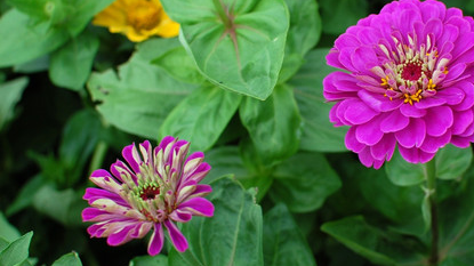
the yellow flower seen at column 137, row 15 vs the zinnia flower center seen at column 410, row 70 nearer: zinnia flower center
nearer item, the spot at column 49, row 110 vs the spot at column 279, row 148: spot at column 279, row 148
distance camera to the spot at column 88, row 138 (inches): 27.7
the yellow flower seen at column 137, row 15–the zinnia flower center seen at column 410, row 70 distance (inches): 9.5
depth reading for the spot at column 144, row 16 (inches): 26.1
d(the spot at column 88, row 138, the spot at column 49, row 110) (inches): 3.0
